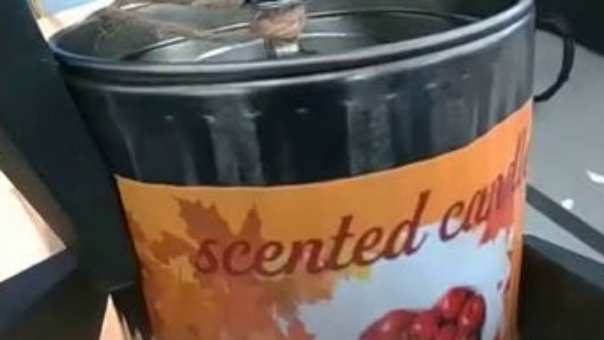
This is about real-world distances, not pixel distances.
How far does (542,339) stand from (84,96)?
81 millimetres

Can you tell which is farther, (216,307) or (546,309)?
(546,309)

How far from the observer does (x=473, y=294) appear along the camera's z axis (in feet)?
0.272

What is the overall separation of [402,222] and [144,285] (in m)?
0.038

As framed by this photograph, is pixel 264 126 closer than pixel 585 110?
Yes

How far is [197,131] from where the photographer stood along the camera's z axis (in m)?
0.066

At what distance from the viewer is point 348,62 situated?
2.49 inches

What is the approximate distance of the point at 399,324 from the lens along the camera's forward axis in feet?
0.257

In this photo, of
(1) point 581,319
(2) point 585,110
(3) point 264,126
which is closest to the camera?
(3) point 264,126

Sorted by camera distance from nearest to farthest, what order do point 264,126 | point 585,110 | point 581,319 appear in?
point 264,126
point 581,319
point 585,110

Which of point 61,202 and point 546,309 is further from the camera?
point 546,309

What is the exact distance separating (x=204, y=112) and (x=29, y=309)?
1.45 inches

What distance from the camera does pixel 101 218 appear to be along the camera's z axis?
2.97 inches

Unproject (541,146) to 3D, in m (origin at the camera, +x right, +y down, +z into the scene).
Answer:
(0.768, -0.079, 1.918)

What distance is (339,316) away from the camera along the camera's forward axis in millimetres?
76

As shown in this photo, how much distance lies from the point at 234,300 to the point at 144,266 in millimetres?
14

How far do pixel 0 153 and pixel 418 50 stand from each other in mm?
54

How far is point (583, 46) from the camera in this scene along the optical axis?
2.342m

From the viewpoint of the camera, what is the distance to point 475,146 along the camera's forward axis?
2.89 inches

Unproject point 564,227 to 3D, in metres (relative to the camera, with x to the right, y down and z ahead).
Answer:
(0.731, 0.160, 1.670)

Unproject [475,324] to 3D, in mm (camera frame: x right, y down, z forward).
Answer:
(25, 22, 85)

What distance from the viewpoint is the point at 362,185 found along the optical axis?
0.069 m
